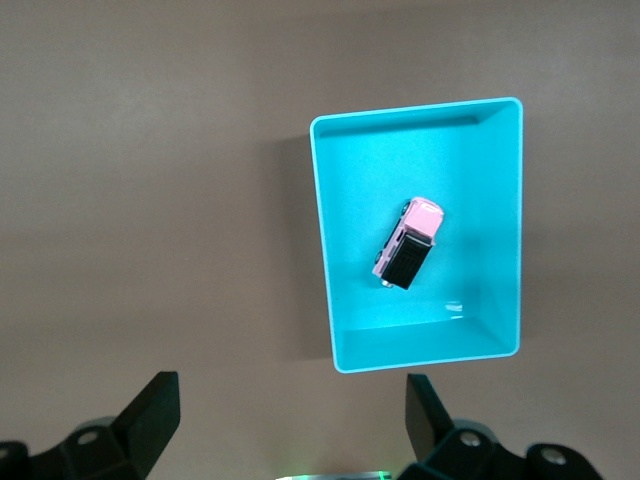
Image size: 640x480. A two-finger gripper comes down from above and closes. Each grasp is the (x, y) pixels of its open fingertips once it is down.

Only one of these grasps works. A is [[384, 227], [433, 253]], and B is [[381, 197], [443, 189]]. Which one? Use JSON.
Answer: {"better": "A", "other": "slips"}

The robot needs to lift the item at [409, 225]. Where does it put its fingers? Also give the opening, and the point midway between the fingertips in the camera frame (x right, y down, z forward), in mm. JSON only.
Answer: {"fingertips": [[379, 236], [433, 253]], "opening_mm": 82, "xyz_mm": [119, 5, 548]}

